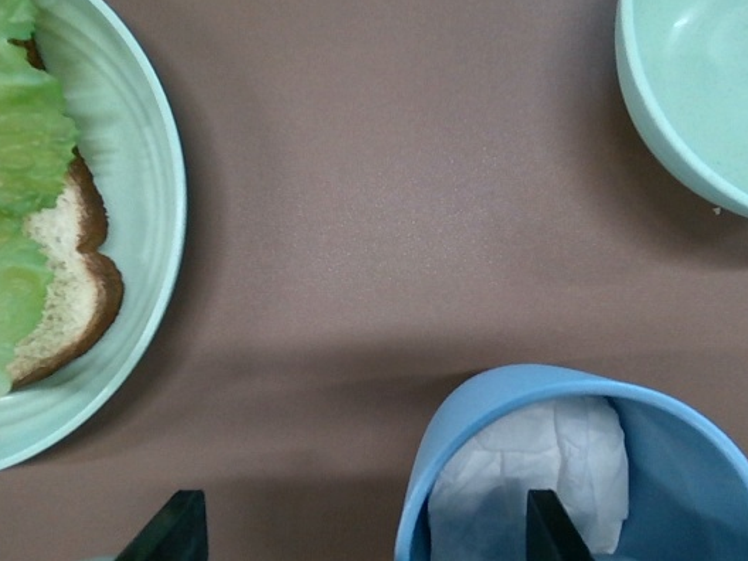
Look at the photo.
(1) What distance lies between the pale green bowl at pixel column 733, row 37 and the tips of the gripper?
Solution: About 0.207 meters.
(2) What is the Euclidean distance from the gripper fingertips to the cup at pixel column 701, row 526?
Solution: About 0.090 meters.
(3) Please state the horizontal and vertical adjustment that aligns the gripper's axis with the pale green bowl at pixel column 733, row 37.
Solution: Right: 0.131 meters; up: 0.153 meters.
